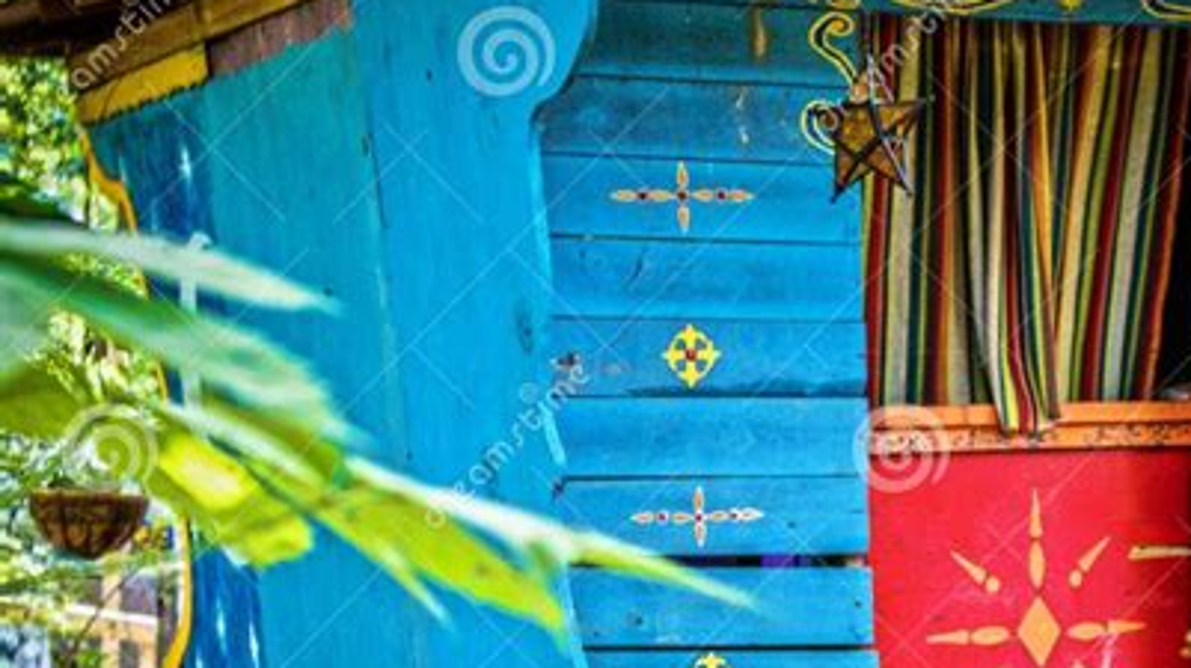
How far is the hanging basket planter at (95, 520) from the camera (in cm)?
821.9
